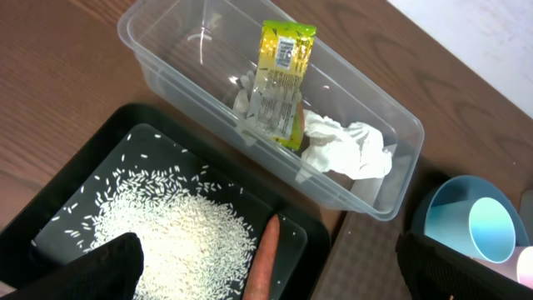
Which direction, right or left, gets the black tray at column 137, row 120 over to the orange carrot?
right
camera frame: the location of the orange carrot at column 258, row 286 relative to the white tissue at column 345, row 150, as left/right, up/down, forward/back distances? I need it in inches.
4.0 left, then 5.7 down, then 1.4 back
The black tray at column 137, row 120 won't move. To reach it, does the orange carrot go up or down in the image?
up
